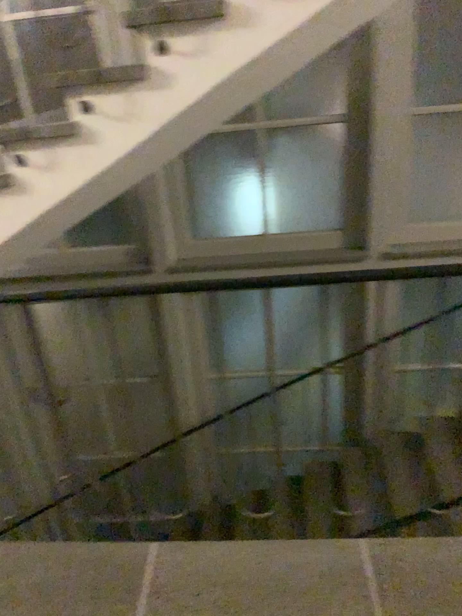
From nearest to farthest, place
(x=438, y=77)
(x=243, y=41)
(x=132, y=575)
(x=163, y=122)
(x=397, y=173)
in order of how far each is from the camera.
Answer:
(x=132, y=575)
(x=243, y=41)
(x=163, y=122)
(x=438, y=77)
(x=397, y=173)

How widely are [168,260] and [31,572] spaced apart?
274cm

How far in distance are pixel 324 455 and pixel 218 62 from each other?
3.76m

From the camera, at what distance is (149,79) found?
6.00 ft

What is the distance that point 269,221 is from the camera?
405 centimetres

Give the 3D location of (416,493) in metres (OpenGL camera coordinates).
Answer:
(1.34, -1.38, -3.70)

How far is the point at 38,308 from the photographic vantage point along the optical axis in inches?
170

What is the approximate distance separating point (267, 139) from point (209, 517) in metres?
3.23

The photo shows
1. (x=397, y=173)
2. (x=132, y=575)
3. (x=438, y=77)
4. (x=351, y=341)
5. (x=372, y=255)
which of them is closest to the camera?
(x=132, y=575)

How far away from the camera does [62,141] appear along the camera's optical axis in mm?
1915

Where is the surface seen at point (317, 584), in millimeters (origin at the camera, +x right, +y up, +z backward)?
(260, -839, -1522)

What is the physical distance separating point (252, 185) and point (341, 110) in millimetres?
829

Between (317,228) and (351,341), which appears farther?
(351,341)

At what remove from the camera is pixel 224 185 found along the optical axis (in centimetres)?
397

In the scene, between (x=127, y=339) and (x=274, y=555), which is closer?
(x=274, y=555)

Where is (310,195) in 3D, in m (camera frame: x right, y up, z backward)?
(0.61, 0.81, -3.93)

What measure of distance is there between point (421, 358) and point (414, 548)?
9.81 ft

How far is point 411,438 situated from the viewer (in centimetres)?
419

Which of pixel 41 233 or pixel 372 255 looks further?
pixel 372 255

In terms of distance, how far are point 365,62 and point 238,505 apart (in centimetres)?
377

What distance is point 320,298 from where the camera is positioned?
436 cm

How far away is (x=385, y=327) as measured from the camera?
173 inches

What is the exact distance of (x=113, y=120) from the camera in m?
1.90
